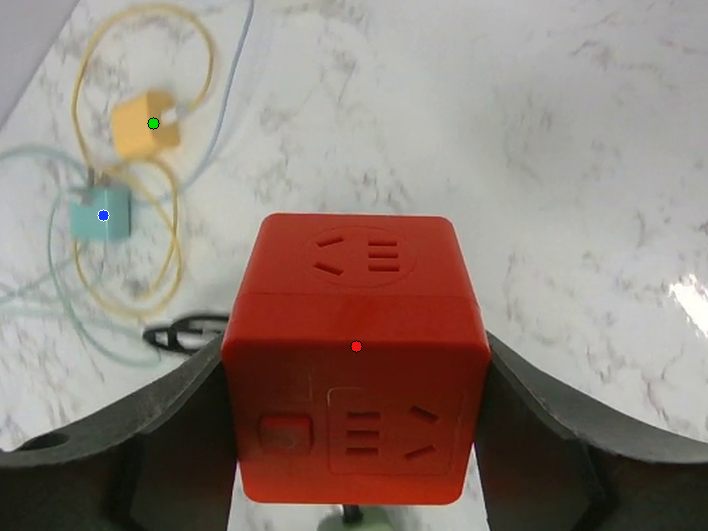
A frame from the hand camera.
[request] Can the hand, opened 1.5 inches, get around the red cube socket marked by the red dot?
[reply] no
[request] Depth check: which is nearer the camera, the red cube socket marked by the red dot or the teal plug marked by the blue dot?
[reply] the red cube socket
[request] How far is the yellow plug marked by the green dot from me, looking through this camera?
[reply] 15.2 inches
